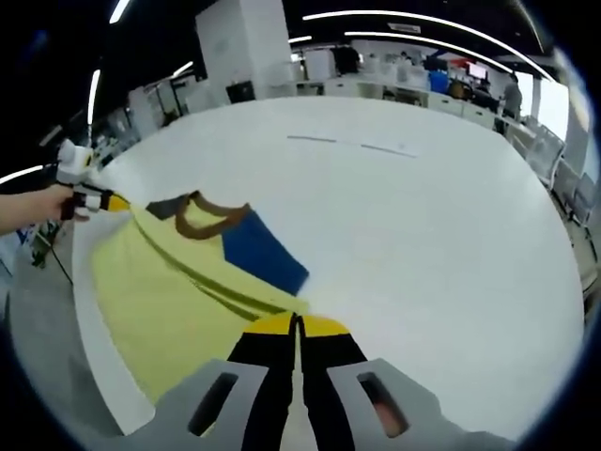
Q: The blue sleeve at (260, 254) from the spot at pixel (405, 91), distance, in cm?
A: They're about 412.2 centimetres apart.
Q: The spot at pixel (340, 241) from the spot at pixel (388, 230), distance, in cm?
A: They're about 5.4 centimetres apart.
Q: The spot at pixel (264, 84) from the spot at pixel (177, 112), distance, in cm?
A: They're about 384.1 centimetres apart.
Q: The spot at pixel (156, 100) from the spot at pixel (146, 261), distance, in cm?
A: They're about 619.2 centimetres apart.
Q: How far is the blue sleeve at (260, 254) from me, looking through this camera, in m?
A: I'd say 0.190 metres.
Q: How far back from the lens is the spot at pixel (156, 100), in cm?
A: 365.8 centimetres or so.
